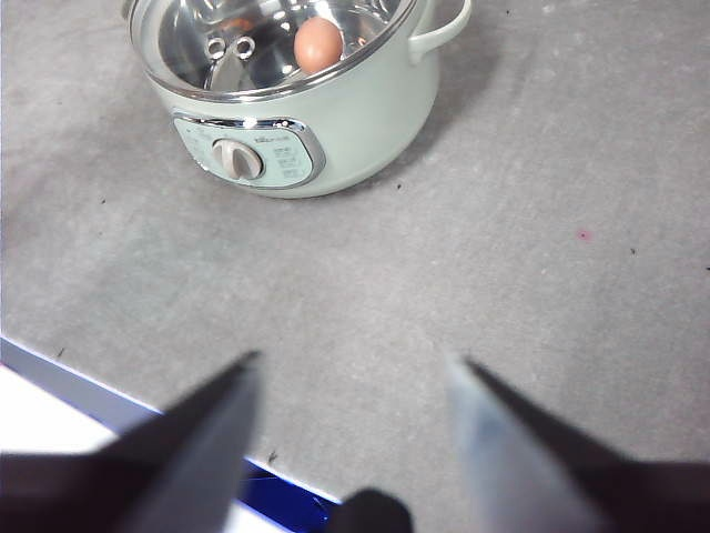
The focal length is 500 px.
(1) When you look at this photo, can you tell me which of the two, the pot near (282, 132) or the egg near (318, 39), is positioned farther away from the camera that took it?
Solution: The farther one is the egg.
